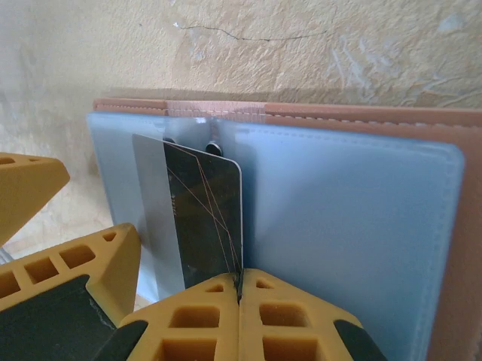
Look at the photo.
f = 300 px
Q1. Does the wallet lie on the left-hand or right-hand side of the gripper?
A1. Right.

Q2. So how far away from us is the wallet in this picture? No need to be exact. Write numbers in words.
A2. Three inches.

